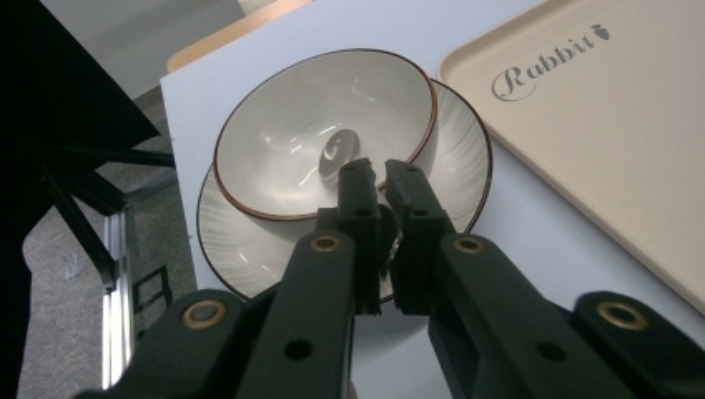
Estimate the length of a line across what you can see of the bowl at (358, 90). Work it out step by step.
Actual size ≈ 11.3 cm
Opposite edges: (214, 175), (433, 90)
Size in pixels = √((433 − 214)² + (175 − 90)²) = 235 px
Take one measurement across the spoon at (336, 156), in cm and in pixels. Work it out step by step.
Actual size ≈ 3.3 cm
Opposite edges: (321, 176), (355, 132)
Size in pixels = √((355 − 321)² + (176 − 132)²) = 56 px
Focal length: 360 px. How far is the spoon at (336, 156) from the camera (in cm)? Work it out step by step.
Depth = focal length × actual size / size in pixels = 360 × 3.3 / 56 = 21.2 cm
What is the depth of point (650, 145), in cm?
20.4
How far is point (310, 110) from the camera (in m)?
0.220
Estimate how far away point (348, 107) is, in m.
0.219
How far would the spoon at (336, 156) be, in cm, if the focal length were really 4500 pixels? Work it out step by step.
Depth = focal length × actual size / size in pixels = 4500 × 3.3 / 56 = 265.2 cm
